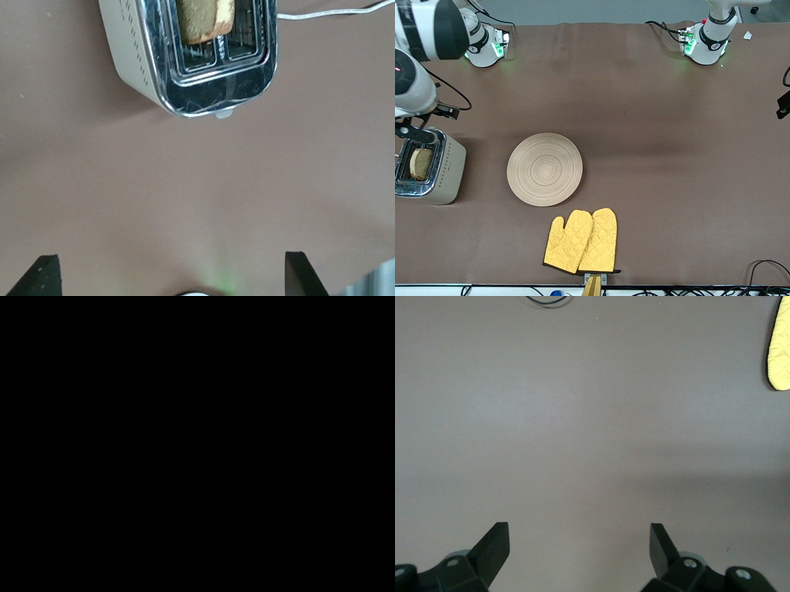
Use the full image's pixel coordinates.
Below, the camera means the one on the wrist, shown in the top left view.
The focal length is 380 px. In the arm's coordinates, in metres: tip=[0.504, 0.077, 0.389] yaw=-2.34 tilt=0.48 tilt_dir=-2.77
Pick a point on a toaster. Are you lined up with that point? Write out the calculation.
Toaster: pixel (129, 2)
Spot straight below the gripper: (61, 86)
Error right in the picture ≈ 0.058 m
Error up in the picture ≈ 0.104 m
Picture right, in the arm's axes = (cos(yaw), sin(yaw)) = (cos(-2.34), sin(-2.34)) = (-0.696, -0.718)
Picture up, in the arm's axes = (-sin(yaw), cos(yaw)) = (0.718, -0.696)
Move = error right × picture right + error up × picture up = 0.058 × (-0.696, -0.718) + 0.104 × (0.718, -0.696) = (0.034, -0.114) m
Target = tip + move = (0.504, 0.077) + (0.034, -0.114) = (0.538, -0.037) m
Length of the move = √(0.034² + (-0.114)²) = 0.119 m
Lined up (within 0.02 m)? 0.119 ≥ 0.02, so no
